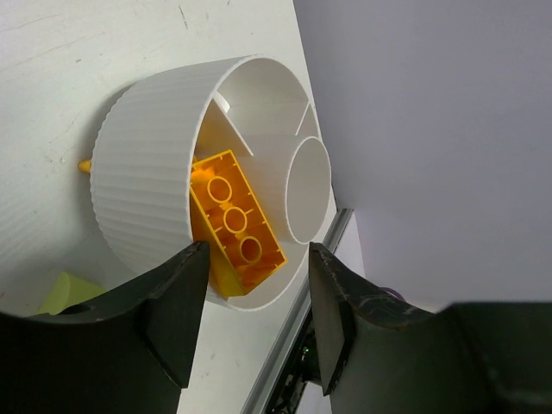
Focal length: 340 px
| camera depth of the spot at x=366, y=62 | 46 centimetres |
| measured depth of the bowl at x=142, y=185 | 15 centimetres |
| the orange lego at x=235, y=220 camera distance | 16 centimetres |
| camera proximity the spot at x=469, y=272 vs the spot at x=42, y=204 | The spot at x=42, y=204 |
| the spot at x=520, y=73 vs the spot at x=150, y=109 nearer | The spot at x=150, y=109 |
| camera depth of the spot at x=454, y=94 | 44 centimetres |
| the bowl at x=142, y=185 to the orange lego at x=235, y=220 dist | 5 centimetres |
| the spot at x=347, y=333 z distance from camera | 7 centimetres |
